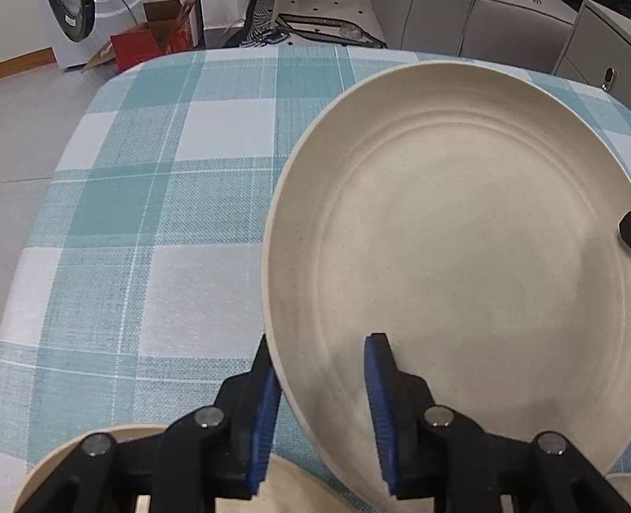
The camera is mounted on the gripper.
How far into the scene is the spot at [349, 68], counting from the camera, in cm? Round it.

approximately 34cm

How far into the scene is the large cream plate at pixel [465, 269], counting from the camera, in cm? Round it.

approximately 15cm

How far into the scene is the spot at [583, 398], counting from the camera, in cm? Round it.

approximately 13cm

